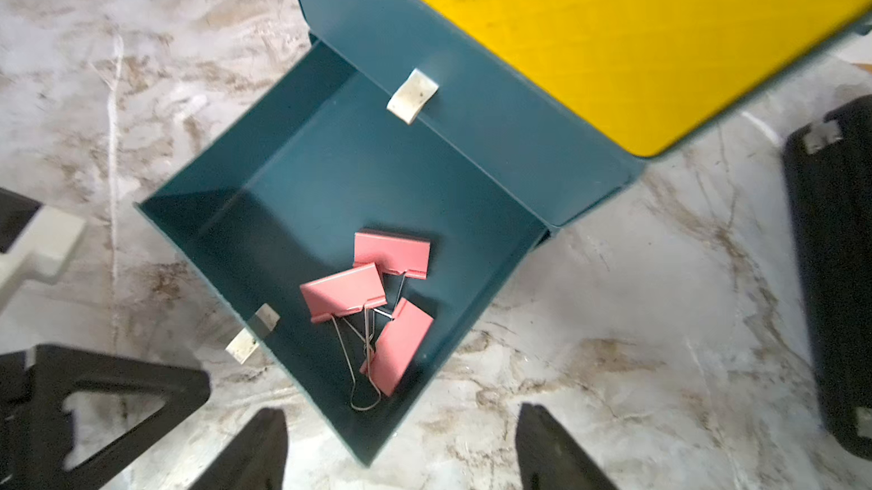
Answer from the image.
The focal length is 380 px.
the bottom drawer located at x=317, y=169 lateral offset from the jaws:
Left by 6.8 centimeters
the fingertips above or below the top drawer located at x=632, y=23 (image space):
Below
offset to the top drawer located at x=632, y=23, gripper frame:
Right by 5.2 centimeters, up by 8.5 centimeters and forward by 3.5 centimeters
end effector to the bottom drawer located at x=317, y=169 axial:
20.7 centimeters
